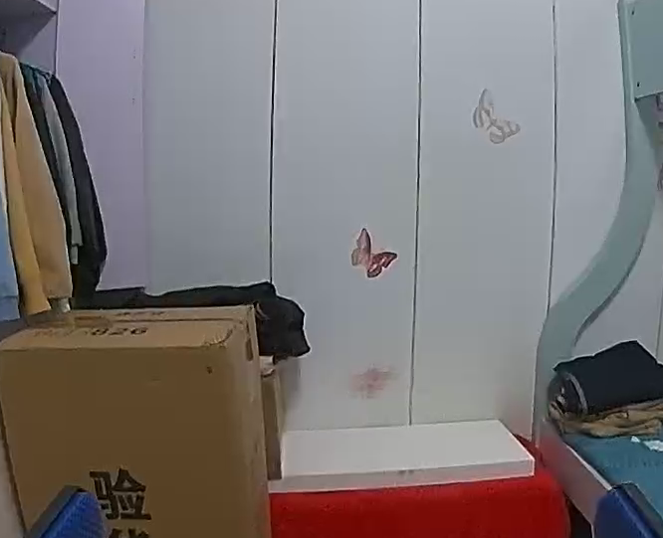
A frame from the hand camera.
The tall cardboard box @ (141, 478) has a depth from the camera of 1.0 m.
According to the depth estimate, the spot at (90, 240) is 1.5 m from the camera.
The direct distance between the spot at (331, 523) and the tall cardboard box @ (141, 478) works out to 0.6 m.
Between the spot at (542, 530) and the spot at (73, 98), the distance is 1.7 m.
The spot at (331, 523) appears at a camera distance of 1.4 m.
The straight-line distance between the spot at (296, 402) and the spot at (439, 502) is 0.5 m.
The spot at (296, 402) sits 1.8 m from the camera.
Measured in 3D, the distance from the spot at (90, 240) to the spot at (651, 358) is 1.5 m.
